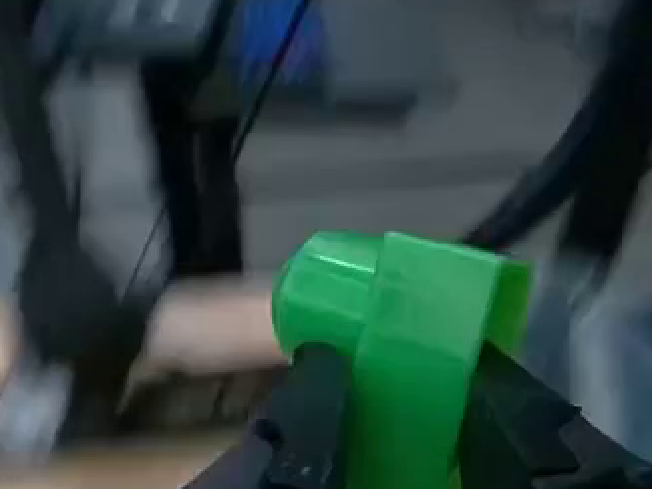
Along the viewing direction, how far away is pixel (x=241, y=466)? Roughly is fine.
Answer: 7 cm
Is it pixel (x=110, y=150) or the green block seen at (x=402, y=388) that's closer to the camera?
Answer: the green block seen at (x=402, y=388)
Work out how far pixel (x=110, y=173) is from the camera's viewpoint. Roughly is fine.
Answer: 224 cm
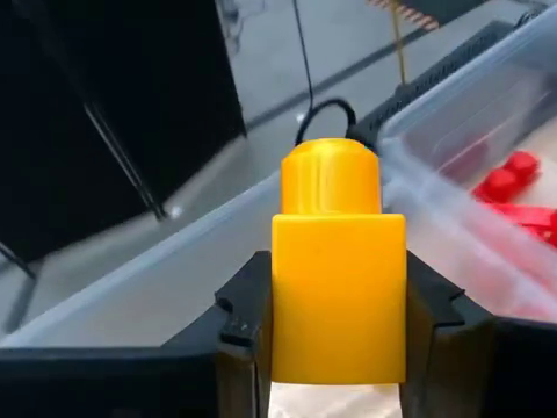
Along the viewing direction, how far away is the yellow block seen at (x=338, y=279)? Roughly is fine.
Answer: 8 cm
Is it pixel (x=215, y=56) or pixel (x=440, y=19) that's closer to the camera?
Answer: pixel (x=215, y=56)
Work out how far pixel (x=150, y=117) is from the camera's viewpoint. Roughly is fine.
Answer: 124 cm
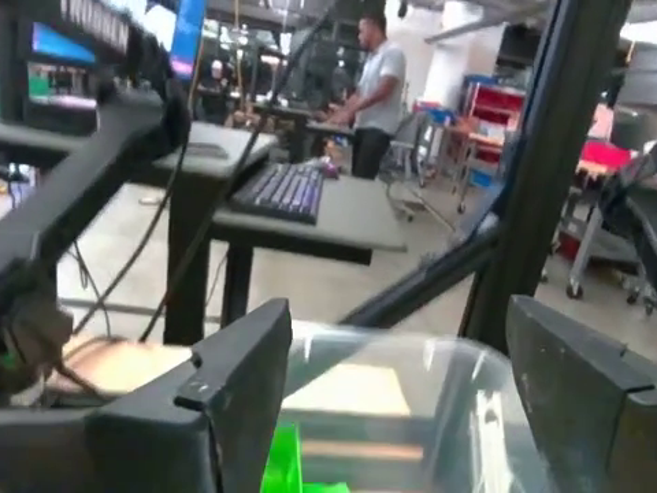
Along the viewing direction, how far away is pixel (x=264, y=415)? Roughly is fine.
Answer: 8 cm
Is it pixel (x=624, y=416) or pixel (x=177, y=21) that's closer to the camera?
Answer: pixel (x=624, y=416)
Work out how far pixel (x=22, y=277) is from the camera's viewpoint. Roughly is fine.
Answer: 30 cm
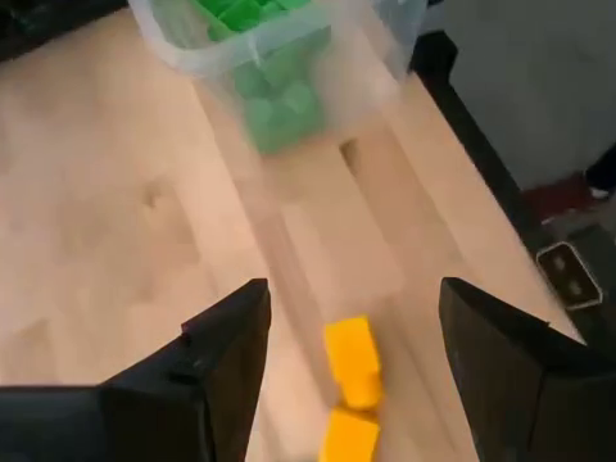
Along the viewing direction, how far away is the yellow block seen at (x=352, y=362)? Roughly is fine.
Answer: 27 cm
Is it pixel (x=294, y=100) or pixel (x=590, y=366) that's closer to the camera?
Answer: pixel (x=590, y=366)
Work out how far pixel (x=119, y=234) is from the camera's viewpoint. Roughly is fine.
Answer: 35 cm
